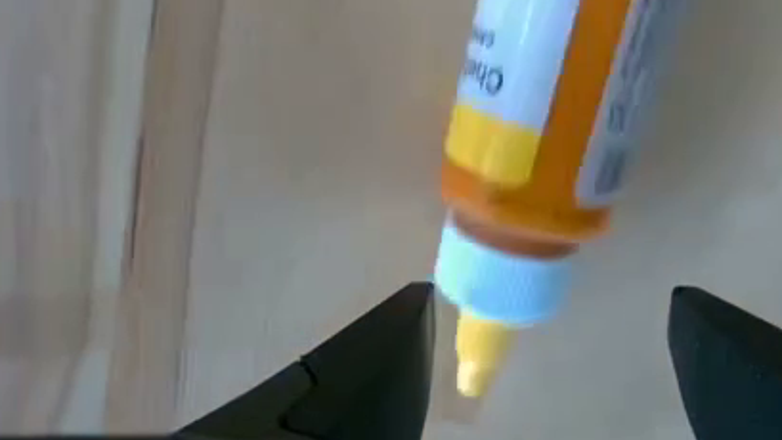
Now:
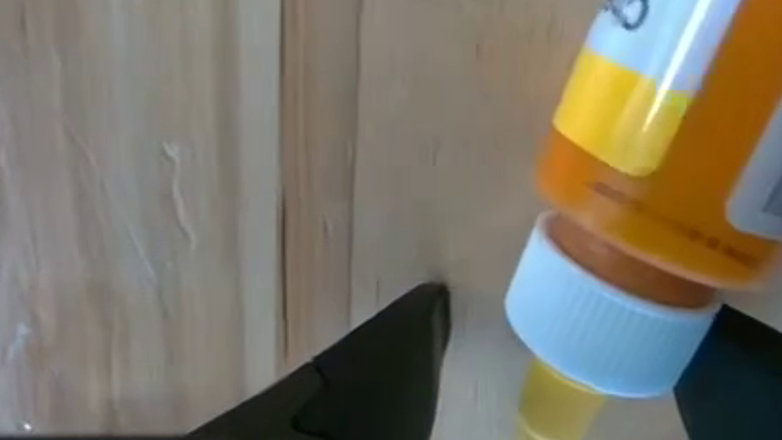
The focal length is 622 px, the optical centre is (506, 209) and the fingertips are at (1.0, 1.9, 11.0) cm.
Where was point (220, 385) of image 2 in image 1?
[68, 288]
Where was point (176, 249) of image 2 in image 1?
[37, 172]
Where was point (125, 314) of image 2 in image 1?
out of view
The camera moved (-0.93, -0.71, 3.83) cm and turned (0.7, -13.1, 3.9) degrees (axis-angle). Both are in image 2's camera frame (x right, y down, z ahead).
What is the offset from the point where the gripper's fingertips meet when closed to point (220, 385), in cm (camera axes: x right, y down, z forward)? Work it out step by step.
Same point in image 1: (68, 288)
Lens distortion: small
Without the rotation = (68, 288) rotated by (-0.7, 13.1, -3.9) degrees = (259, 308)
Disparity in y = 308 - 385 = -77 px
Pixels from centre = 308 - 209 = 99 px
Depth = (focal length · move down - pixels from centre · move ahead) / disparity = (622 · (-0.71) - 99 · 3.83) / (-77) = (-441.62 - 379.17) / (-77) = -820.79 / (-77) = 10.7 cm
Right of the camera = (x - centre x) · depth / focal length = (220 - 506) · 10.7 / 622 = -4.9 cm
Down from the camera = (y - centre y) · depth / focal length = (385 - 209) · 10.7 / 622 = 3.0 cm
Offset = (right, down, depth) - fingertips = (-4.9, 3.0, 10.7) - (1.0, 1.9, 11.0) = (-5.9, 1.1, -0.3) cm
Between the fingers? no
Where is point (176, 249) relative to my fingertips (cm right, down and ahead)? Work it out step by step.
Same point in image 1: (37, 172)
Lens distortion: too large to triangulate
Depth ≈ 9.9 cm
Right of the camera = (x - centre x) · depth / focal length = (176 - 506) · 9.9 / 622 = -5.3 cm
Down from the camera = (y - centre y) · depth / focal length = (249 - 209) · 9.9 / 622 = 0.6 cm
Offset = (right, down, depth) - fingertips = (-5.3, 0.6, 9.9) - (1.0, 1.9, 11.0) = (-6.3, -1.3, -1.1) cm
Between the fingers? no
